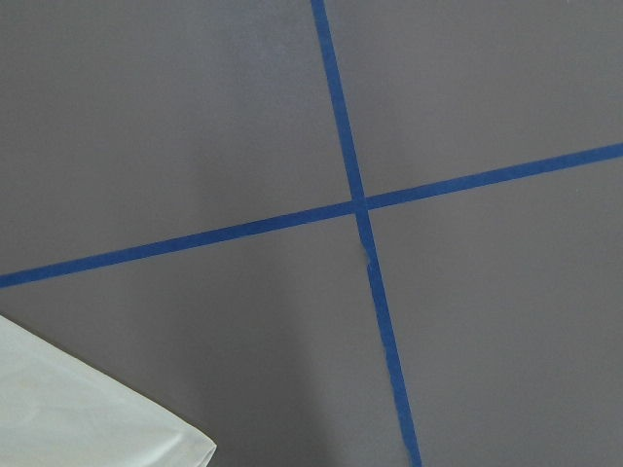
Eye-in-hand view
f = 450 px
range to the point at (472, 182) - 33.8 cm
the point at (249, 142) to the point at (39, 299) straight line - 20.5 cm
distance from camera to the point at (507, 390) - 33.0 cm
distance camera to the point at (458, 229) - 33.7 cm
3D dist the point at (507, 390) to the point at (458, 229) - 12.4 cm
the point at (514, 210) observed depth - 33.6 cm
